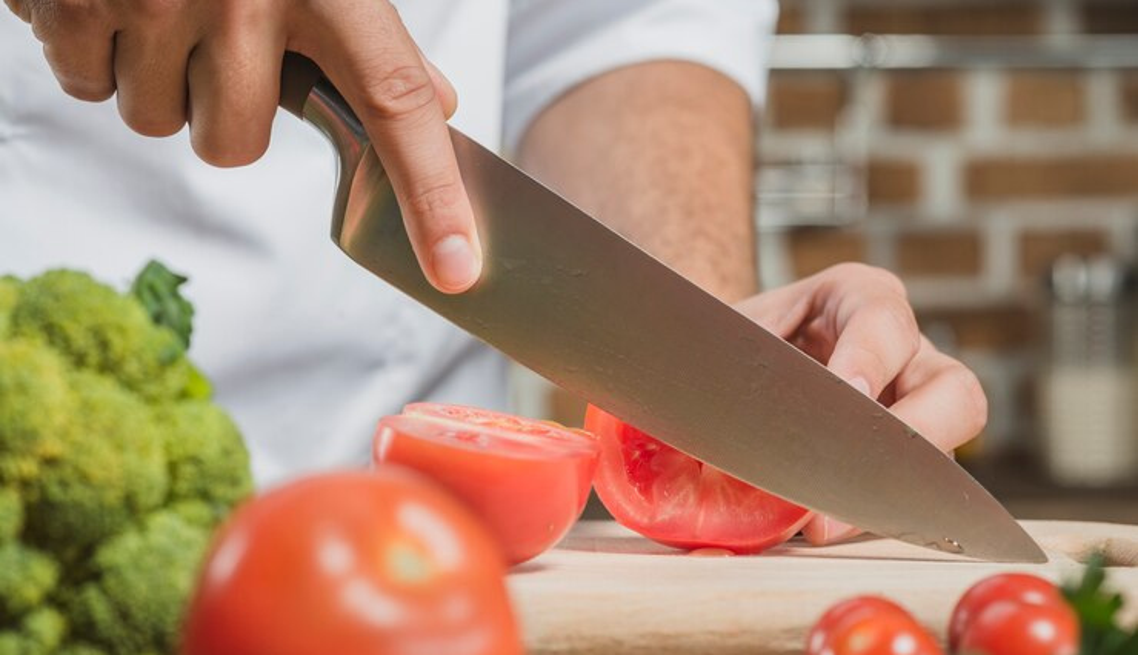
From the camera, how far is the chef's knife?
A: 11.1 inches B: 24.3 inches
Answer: B: 24.3 inches
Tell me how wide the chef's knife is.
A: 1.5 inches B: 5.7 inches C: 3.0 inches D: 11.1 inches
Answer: A: 1.5 inches
